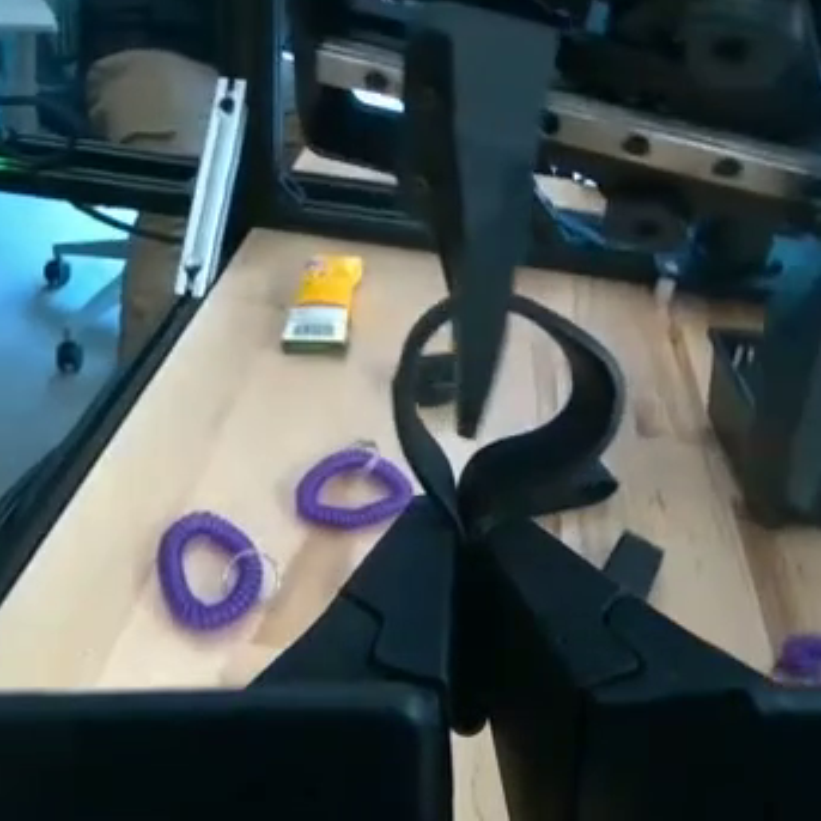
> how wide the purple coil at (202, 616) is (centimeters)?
4.2
